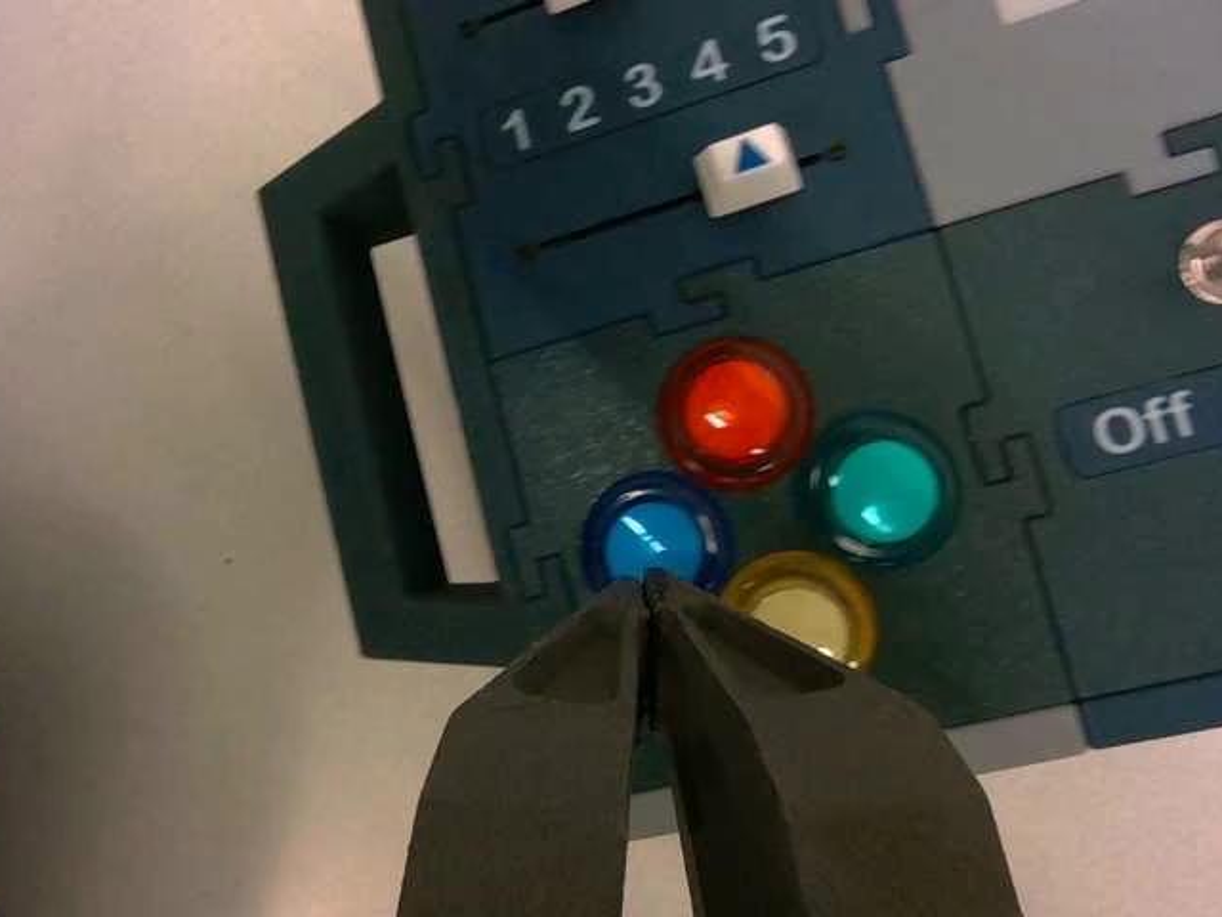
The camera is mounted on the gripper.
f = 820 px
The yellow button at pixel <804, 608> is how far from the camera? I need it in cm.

16.0 centimeters.

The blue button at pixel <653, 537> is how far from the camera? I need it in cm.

16.5 centimeters.

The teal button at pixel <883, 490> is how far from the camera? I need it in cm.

15.7 centimeters.

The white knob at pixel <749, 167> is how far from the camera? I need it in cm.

15.9 centimeters.

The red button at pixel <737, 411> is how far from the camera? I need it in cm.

16.2 centimeters.

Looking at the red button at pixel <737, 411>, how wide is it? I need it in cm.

3.2 centimeters.

